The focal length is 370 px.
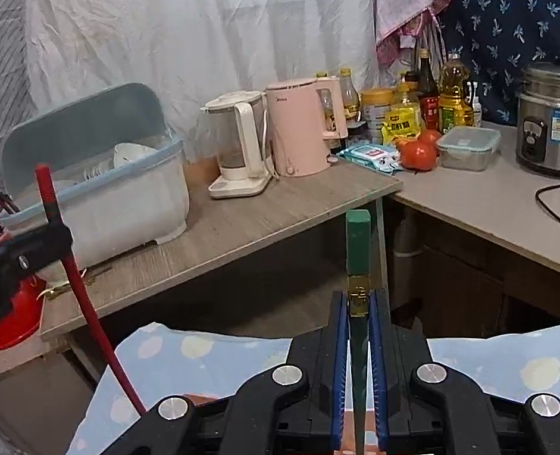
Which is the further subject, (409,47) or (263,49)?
(409,47)

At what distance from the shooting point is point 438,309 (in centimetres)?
100.9

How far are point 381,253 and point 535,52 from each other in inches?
31.39

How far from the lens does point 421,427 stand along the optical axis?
6.0 cm

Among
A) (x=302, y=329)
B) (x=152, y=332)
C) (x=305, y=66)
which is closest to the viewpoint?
(x=152, y=332)

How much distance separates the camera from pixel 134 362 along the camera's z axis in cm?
51.1

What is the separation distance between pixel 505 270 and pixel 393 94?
58.5 cm

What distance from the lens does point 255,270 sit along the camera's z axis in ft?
3.854

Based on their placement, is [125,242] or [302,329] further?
[302,329]

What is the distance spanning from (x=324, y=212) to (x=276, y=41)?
56.3 cm

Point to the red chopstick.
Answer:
[80, 289]

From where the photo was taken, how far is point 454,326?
0.968 metres

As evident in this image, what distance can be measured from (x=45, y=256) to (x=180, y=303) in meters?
0.965

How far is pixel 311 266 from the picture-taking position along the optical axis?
1.167 meters

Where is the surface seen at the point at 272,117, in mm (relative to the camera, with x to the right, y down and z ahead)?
(-25, -264, 872)

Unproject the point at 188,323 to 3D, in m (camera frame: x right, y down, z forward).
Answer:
(-0.270, 0.271, 1.015)

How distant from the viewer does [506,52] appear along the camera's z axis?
938 millimetres

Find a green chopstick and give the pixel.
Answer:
(358,246)

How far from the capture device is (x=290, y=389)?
0.238 ft
